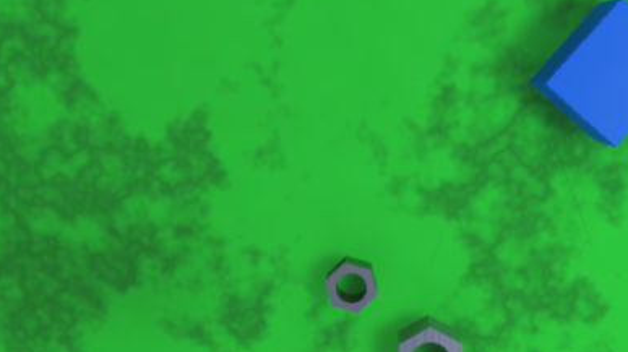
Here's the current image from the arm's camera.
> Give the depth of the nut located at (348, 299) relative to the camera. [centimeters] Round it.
Around 27 cm.
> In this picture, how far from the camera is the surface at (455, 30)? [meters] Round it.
Around 0.25 m.
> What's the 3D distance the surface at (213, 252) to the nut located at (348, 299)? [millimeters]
Around 60 mm.
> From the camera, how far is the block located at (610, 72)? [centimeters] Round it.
Around 23 cm.
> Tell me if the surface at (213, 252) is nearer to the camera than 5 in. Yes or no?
No.
